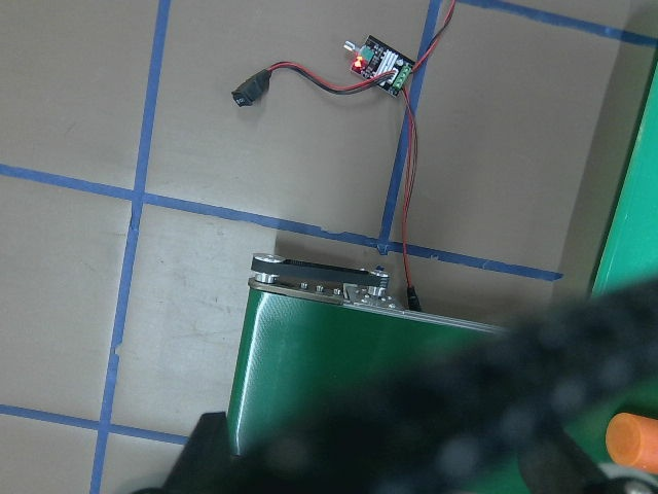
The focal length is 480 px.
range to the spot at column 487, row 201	18.4 inches.
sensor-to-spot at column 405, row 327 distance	16.0 inches.
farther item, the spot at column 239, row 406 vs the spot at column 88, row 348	The spot at column 88, row 348.
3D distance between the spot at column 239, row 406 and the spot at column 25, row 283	9.7 inches.
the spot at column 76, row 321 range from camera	18.5 inches.
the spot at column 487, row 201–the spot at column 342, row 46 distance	7.9 inches.
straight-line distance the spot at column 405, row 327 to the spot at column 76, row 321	12.6 inches.
